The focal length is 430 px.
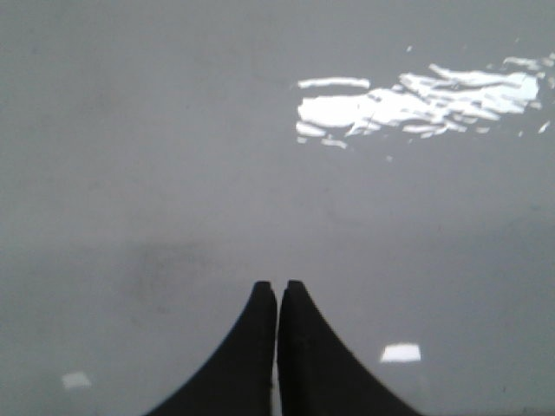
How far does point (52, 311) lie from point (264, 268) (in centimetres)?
10.9

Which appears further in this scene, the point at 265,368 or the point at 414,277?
the point at 414,277

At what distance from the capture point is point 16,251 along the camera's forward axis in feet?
0.743

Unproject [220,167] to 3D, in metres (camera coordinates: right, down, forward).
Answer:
(-0.031, -0.012, 0.229)

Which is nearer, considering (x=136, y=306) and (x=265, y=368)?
(x=265, y=368)

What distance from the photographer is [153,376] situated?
203mm

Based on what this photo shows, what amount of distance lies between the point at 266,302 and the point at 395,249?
0.419ft

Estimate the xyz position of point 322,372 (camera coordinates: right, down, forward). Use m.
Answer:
(0.007, 0.031, 0.073)

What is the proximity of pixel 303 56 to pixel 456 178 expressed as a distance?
106 mm

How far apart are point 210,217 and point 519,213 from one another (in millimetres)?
153

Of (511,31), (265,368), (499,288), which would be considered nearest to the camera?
(265,368)

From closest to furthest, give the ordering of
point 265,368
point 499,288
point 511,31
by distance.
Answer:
point 265,368
point 499,288
point 511,31

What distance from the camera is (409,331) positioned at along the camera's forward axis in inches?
7.91

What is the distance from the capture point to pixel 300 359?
7.7 centimetres

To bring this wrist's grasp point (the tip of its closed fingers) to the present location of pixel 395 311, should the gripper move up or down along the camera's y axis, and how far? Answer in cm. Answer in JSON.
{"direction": "down", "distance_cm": 2.4}

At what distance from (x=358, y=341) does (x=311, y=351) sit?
13.4 centimetres

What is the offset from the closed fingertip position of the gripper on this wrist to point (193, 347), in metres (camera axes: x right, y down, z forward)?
(-0.040, 0.042, 0.089)

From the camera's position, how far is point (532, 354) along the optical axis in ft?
0.635

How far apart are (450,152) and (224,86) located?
0.127 metres

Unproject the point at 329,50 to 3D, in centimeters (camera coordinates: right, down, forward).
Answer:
(2.9, -7.9, 24.3)

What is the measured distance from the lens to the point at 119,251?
0.725 ft

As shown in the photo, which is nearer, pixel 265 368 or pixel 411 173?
pixel 265 368

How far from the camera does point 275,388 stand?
10.2 centimetres

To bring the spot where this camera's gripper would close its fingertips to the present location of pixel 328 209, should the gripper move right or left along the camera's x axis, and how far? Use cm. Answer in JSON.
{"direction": "right", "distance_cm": 2.6}

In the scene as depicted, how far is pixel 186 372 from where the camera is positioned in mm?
202

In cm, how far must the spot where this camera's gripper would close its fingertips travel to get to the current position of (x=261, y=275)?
9.8

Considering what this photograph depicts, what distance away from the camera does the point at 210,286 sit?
0.699ft
